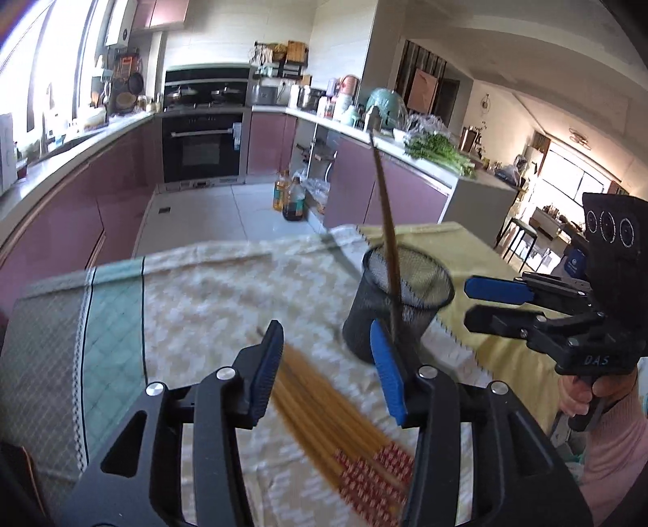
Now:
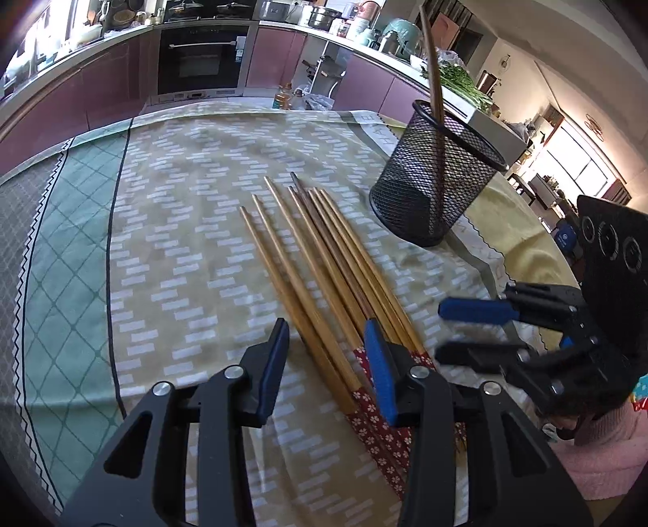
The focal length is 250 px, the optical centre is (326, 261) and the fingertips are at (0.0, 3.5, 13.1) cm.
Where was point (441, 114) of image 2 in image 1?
[393, 250]
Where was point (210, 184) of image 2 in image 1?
[215, 337]
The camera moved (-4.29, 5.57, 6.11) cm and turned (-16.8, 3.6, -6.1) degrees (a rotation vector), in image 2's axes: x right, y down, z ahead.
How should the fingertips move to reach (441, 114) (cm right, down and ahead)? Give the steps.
Match in image 1: (393, 250)
Lens distortion: too large to triangulate
Depth by eye ≈ 16.7 cm
Right of the camera ≈ 9.6 cm
Down from the camera ≈ -12.3 cm
From the fingertips = (right, down, depth) - fingertips = (9.6, -12.3, 16.7) - (0.0, 3.5, 13.1) = (9.6, -15.8, 3.6) cm
Would closing now pinch that exact spot? no
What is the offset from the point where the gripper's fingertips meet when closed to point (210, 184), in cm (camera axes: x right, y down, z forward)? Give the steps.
Match in image 1: (215, 337)
Lens distortion: too large to triangulate
Depth by eye ≈ 17.1 cm
Right of the camera ≈ -8.9 cm
Down from the camera ≈ -5.9 cm
From the fingertips = (right, down, depth) - fingertips = (-8.9, -5.9, 17.1) - (0.0, 3.5, 13.1) = (-8.9, -9.4, 4.0) cm
Would closing now pinch that exact spot? no
